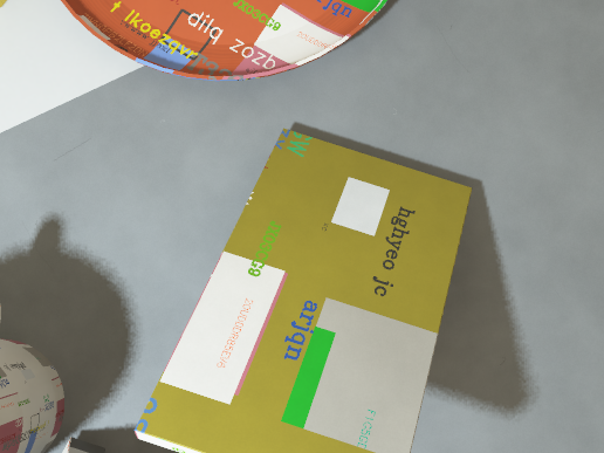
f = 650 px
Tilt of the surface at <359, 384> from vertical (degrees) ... 59 deg
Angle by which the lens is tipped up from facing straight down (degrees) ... 8 deg
